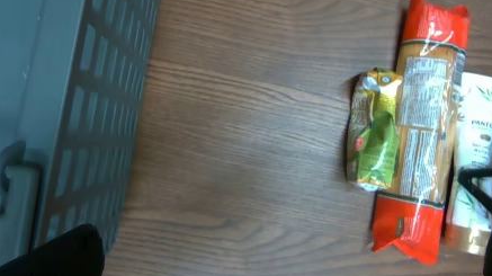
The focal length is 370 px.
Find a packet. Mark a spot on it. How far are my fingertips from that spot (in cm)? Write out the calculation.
Where the fingertips would meet: pixel (285, 245), depth: about 9.5 cm
Packet: pixel (430, 62), depth: about 41.5 cm
Forward = object depth - fingertip depth = 41.5 - 9.5 = 32.0 cm
Right of the fingertips: about 16.1 cm
Down from the fingertips: about -9.5 cm
Total distance = sqrt(forward^2 + right^2 + down^2) = sqrt(32.0^2 + 16.1^2 + (-9.5)^2) = 37.1 cm
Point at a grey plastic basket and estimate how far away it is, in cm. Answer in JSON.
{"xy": [6, 127], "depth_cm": 39.5}
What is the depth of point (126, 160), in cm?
37.4
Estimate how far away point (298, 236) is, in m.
0.425
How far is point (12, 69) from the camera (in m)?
0.400
